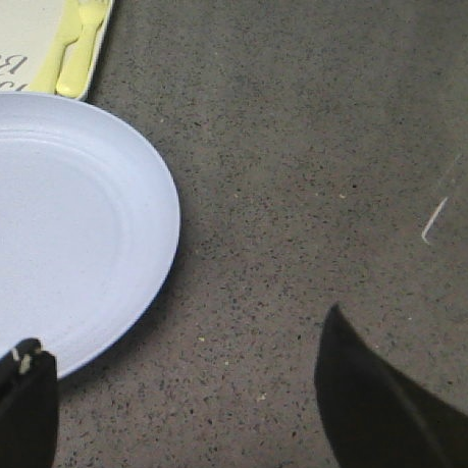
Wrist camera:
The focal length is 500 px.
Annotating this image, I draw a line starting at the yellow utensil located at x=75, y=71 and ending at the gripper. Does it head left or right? Right.
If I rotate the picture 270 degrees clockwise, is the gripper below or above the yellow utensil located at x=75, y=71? Above.
